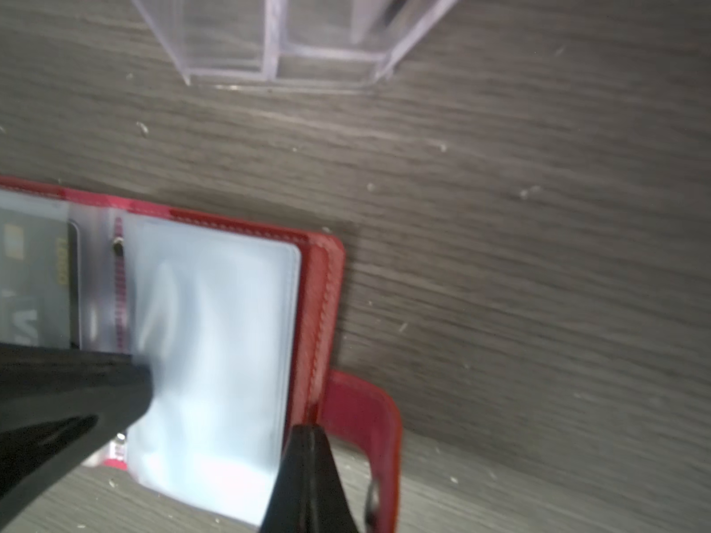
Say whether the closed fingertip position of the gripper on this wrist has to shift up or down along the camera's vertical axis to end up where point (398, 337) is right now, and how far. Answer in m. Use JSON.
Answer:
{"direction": "up", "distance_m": 0.031}

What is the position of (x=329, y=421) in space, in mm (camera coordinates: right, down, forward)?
(-10, 49, 99)

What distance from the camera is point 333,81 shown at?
3.30 inches

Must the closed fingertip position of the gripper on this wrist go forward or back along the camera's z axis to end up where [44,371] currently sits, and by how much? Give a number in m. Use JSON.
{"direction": "back", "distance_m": 0.028}

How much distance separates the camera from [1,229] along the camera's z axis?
0.287 feet

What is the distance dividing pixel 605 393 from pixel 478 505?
0.05m

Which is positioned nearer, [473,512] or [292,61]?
[292,61]

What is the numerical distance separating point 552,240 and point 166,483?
149 millimetres

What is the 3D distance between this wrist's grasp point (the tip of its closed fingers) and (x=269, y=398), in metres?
0.02

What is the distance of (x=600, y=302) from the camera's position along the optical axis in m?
0.09

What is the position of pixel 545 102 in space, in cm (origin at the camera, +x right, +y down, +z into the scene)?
(4.6, -3.8, 8.3)

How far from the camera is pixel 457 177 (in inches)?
3.41

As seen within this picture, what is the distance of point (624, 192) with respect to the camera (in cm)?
8.5

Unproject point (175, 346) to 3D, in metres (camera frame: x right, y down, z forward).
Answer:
(-0.061, 0.025, 0.093)

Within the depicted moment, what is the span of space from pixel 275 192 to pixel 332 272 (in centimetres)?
2.9

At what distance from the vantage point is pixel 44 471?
65 millimetres

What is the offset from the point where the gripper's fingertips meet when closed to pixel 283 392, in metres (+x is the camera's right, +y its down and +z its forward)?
(-0.008, -0.013, 0.001)

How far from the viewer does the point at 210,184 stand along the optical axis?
0.09 m

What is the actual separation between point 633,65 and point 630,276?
0.05m

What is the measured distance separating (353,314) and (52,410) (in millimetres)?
83

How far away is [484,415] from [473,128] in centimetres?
7.8

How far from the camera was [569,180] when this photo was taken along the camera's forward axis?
0.281 ft

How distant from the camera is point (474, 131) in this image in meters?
0.09
